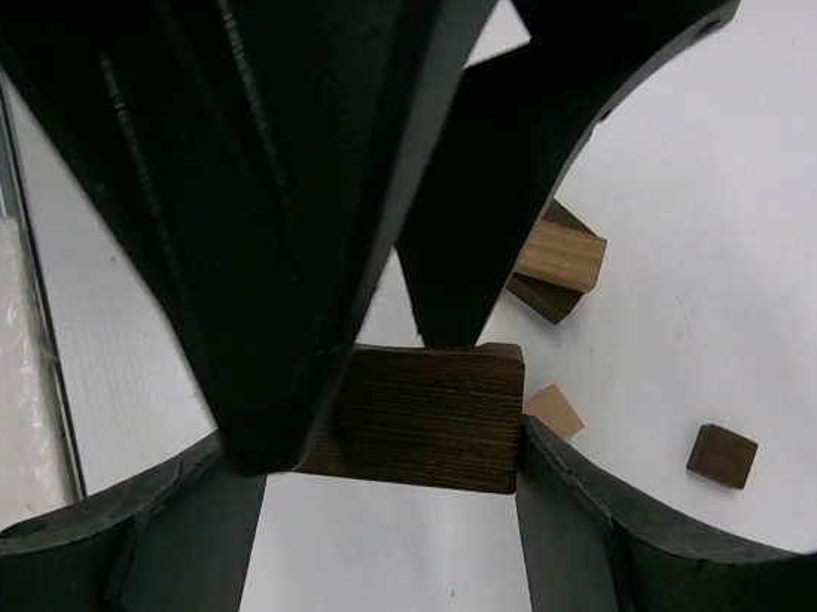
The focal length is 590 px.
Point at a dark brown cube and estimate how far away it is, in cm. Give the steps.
Position in the image: (721, 456)
Opposite edges: (714, 480), (731, 432)
Span in pixels = sqrt((731 - 714)^2 + (480 - 432)^2) = 51 px
Real span ≈ 2.9 cm
Distance = focal length * real span / span in pixels = 590 * 2.9 / 51 = 33.5 cm
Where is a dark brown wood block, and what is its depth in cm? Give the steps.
Position in the image: (420, 416)
Opposite edges: (406, 483), (419, 349)
Span in pixels = sqrt((419 - 406)^2 + (483 - 349)^2) = 135 px
Real span ≈ 3.1 cm
Distance = focal length * real span / span in pixels = 590 * 3.1 / 135 = 13.5 cm
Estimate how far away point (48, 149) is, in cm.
38.6
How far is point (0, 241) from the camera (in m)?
0.371
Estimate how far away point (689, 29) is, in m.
0.139
